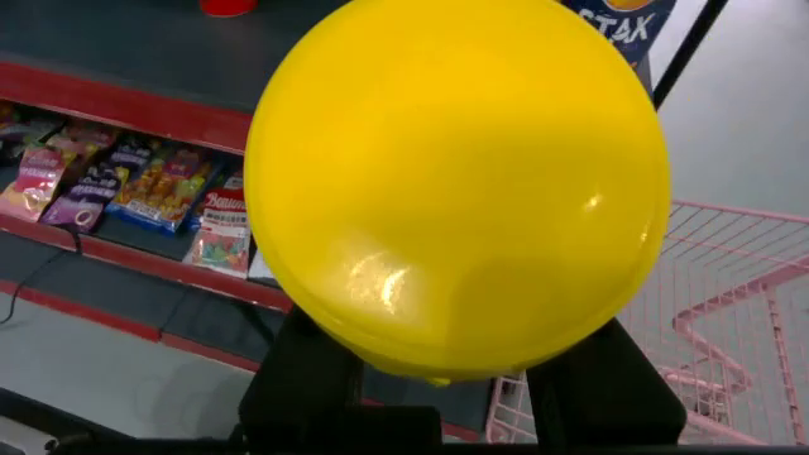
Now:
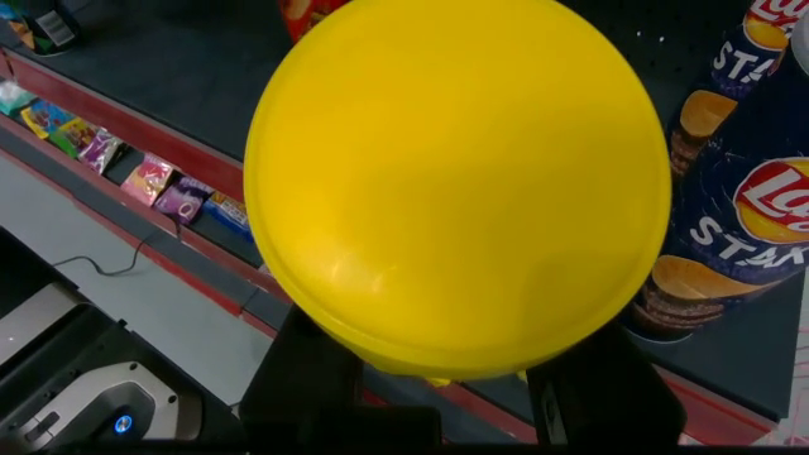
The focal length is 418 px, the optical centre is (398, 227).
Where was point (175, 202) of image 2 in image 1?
[68, 212]
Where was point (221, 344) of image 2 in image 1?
[141, 375]
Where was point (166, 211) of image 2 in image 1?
[58, 223]
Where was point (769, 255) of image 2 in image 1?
[624, 27]
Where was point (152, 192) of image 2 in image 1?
[36, 207]
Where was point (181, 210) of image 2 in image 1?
[77, 219]
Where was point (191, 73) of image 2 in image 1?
[92, 29]
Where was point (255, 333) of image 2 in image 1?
[180, 354]
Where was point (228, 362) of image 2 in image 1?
[152, 392]
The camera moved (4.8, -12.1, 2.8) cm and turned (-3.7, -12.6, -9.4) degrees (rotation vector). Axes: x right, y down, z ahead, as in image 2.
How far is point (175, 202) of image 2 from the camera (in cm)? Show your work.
Match in image 1: (68, 212)
Lens distortion: small
Without the rotation = (68, 212) rotated by (3.7, 12.6, 9.4) degrees = (203, 148)
Disparity in y = 148 − 202 = -54 px
Pixels from centre = 148 − 227 = -79 px
Depth = (focal length × move down − pixels from centre × move ahead) / disparity = (418 × (-12.1) − (-79) × 2.8) / (-54) = (-5057.8 − (-221.2)) / (-54) = -4836.6 / (-54) = 89.6 cm
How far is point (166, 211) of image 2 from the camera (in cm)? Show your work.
Match in image 1: (58, 223)
Lens distortion: small
Without the rotation = (58, 223) rotated by (3.7, 12.6, 9.4) degrees = (194, 157)
Disparity in y = 157 − 211 = -54 px
Pixels from centre = 157 − 227 = -70 px
Depth = (focal length × move down − pixels from centre × move ahead) / disparity = (418 × (-12.1) − (-70) × 2.8) / (-54) = (-5057.8 − (-196)) / (-54) = -4861.8 / (-54) = 90.0 cm
